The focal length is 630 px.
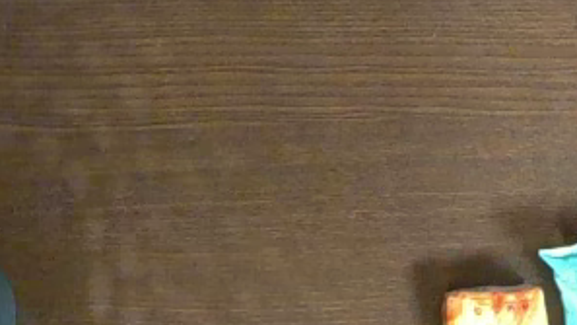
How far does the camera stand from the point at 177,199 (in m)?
0.37

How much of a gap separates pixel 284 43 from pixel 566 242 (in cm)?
20.0

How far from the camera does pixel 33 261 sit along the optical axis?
376 millimetres

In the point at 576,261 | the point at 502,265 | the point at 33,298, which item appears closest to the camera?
the point at 576,261

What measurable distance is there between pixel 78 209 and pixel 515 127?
0.833 feet

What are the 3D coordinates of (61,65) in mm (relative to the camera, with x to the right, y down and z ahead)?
(-128, -56, 384)

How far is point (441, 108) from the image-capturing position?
360 mm

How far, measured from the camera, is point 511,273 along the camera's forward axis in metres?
0.35

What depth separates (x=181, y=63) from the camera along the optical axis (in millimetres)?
377

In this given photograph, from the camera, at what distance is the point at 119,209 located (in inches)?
14.71

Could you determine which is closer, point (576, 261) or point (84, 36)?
point (576, 261)

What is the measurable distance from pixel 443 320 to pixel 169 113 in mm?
193

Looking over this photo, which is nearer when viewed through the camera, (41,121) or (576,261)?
(576,261)

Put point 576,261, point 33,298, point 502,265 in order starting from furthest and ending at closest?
point 33,298, point 502,265, point 576,261

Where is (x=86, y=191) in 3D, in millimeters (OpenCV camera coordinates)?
(-112, 16, 376)

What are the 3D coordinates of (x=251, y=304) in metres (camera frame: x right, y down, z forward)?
(-0.019, 0.080, 0.362)

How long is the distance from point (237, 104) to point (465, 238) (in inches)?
5.98

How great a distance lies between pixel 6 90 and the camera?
0.39m

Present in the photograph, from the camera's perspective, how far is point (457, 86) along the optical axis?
36.0 cm

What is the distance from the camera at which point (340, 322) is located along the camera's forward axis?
356mm

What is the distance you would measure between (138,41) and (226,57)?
0.05 meters

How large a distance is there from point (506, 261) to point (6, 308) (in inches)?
10.70

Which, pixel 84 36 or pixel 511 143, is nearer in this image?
pixel 511 143
